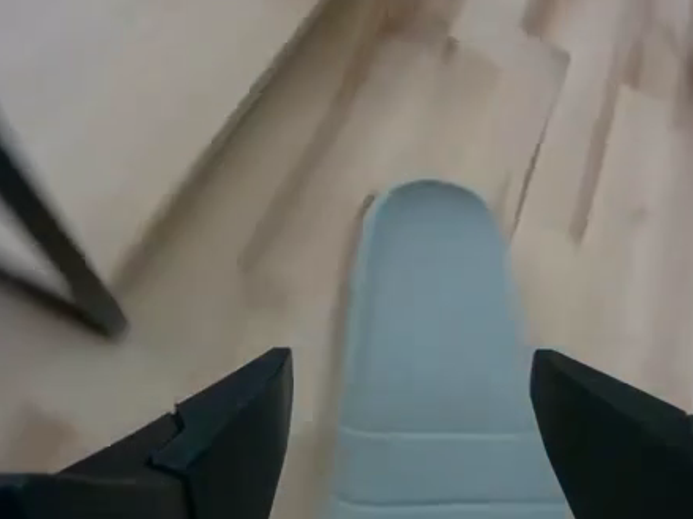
Measured left/right from the fingertips, the slide at (427, 355) sits 1.7 centimeters to the right.
The slide at (427, 355) lies at roughly 24.3 centimeters from the camera.
